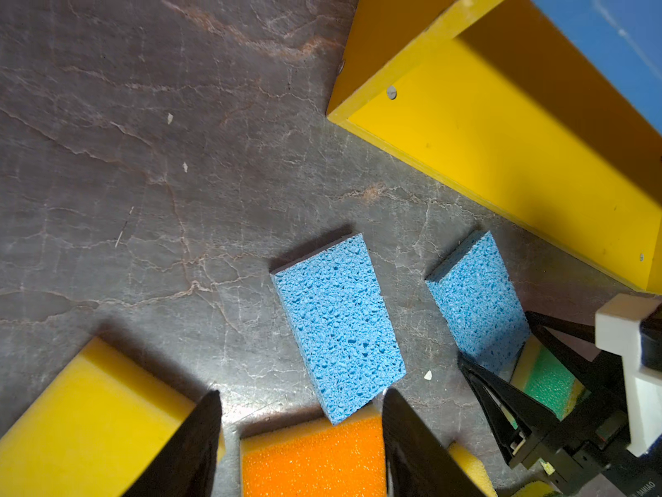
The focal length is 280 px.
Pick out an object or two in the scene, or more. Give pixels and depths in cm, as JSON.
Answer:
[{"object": "orange-topped sponge", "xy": [313, 456], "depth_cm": 20.2}]

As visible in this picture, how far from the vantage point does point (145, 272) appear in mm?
165

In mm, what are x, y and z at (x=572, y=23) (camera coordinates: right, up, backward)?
(85, 74, -109)

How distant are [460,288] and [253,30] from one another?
25.6 centimetres

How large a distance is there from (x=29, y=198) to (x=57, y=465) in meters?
0.13

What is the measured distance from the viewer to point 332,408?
0.702 ft

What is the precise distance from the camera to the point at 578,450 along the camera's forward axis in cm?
21.2

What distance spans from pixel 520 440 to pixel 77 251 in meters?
0.35

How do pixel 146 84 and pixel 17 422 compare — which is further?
pixel 146 84

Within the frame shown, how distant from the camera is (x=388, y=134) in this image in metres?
0.23

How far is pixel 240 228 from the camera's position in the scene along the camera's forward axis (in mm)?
190

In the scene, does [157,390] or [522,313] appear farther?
[522,313]

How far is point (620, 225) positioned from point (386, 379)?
1.212 ft

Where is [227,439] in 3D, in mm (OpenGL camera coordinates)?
(-75, -127, -193)

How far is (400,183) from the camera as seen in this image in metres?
0.25

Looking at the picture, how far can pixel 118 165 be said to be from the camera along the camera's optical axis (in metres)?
0.15

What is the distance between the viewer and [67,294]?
0.15 meters

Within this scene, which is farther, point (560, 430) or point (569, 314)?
point (569, 314)
